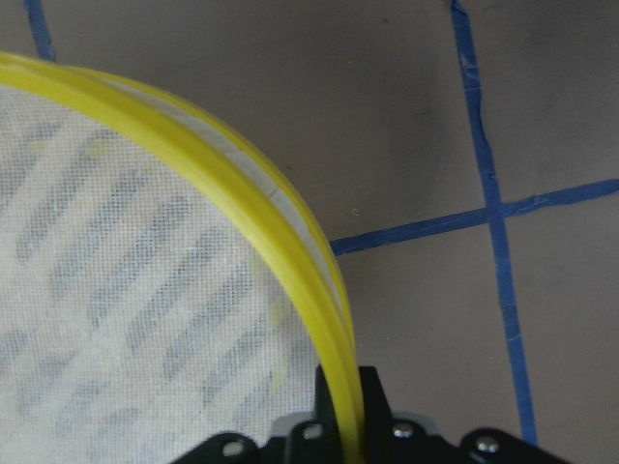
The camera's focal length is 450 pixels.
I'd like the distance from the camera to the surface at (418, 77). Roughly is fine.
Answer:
27 centimeters
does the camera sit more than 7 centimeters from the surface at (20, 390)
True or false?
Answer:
true
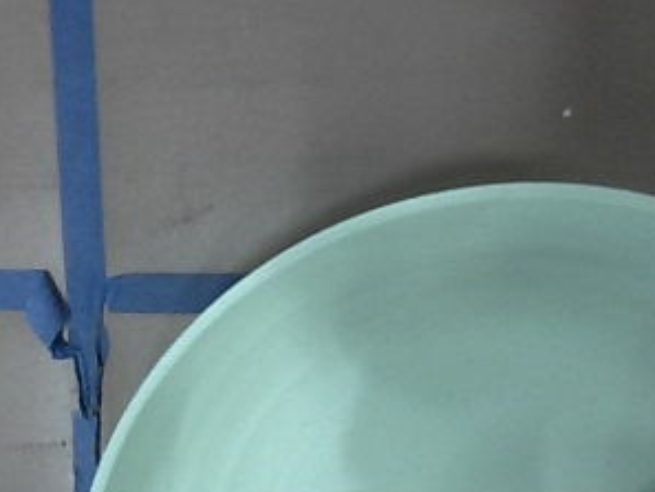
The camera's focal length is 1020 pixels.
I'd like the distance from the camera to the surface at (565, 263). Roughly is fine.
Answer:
23 centimeters
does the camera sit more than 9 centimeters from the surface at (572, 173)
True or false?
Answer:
true
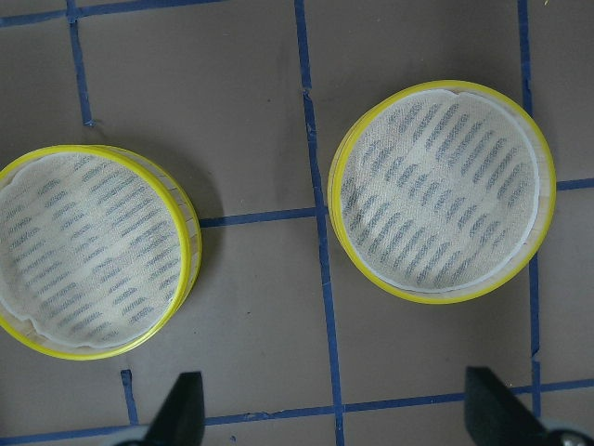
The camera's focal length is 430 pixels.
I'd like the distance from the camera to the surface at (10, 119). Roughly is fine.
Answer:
47 centimeters
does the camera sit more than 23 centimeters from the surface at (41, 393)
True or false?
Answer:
true
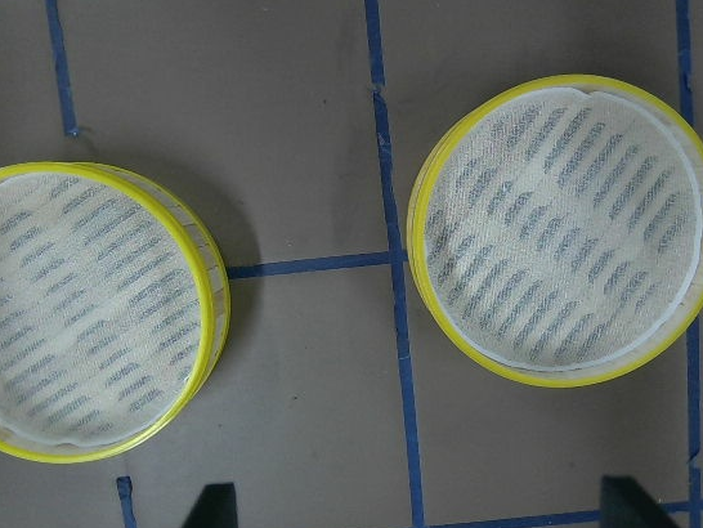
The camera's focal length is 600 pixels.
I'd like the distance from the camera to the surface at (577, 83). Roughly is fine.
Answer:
42 centimeters
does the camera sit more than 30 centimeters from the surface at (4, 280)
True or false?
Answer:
true
